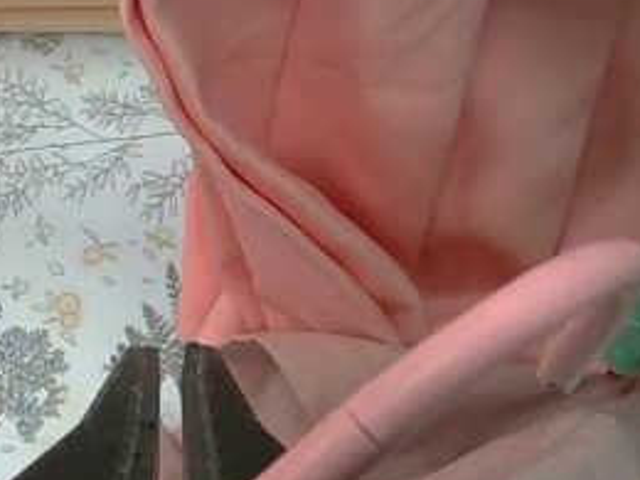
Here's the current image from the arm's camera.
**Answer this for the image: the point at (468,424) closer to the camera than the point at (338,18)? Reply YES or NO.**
NO

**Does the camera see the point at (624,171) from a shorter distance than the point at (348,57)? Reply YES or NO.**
NO

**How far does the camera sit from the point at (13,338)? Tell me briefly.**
Approximately 415 millimeters.

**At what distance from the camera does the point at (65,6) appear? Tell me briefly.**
I'd estimate 443 millimeters.

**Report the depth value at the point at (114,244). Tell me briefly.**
Somewhere near 425 millimeters.

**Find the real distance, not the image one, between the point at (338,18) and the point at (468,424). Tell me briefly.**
Estimated: 120 millimeters.

